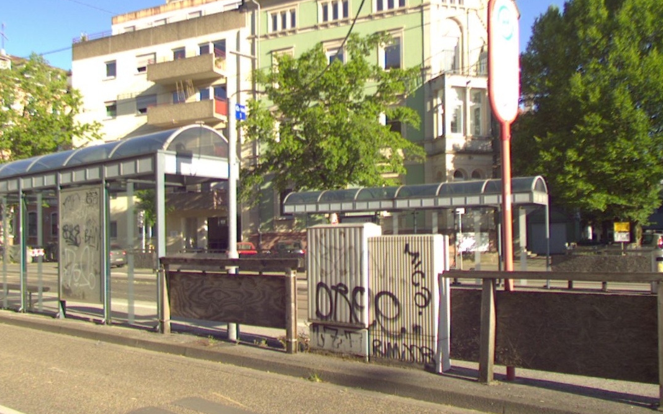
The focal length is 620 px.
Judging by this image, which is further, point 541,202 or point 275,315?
point 541,202

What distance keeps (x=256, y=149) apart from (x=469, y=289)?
32.6 m

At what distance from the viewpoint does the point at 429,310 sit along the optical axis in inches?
242

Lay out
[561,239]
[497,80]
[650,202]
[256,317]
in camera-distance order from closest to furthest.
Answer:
[497,80], [256,317], [650,202], [561,239]

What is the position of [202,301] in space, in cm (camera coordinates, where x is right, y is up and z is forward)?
(-172, -122, 805)

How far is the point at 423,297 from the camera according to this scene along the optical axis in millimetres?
6271

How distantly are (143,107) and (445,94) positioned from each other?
2068 centimetres

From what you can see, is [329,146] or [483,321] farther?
[329,146]

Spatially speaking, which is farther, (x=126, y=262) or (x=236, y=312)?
(x=126, y=262)

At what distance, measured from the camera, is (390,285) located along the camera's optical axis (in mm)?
6464

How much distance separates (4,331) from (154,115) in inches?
1223

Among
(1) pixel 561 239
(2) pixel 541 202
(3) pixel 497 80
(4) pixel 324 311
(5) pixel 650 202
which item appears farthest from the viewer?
(1) pixel 561 239

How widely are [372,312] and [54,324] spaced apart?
574 centimetres

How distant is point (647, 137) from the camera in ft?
90.3

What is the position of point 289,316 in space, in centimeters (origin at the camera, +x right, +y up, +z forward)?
(-48, -120, 693)

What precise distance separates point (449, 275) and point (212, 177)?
4629mm

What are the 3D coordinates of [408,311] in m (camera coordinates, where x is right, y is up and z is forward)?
(0.78, -1.04, 6.36)

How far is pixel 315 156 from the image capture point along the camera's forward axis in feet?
97.6

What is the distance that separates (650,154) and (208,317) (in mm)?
28068

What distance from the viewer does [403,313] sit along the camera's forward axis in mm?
6290

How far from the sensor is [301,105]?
30727 mm

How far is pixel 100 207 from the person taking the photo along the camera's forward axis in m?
9.55

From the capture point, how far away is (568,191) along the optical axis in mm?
28266
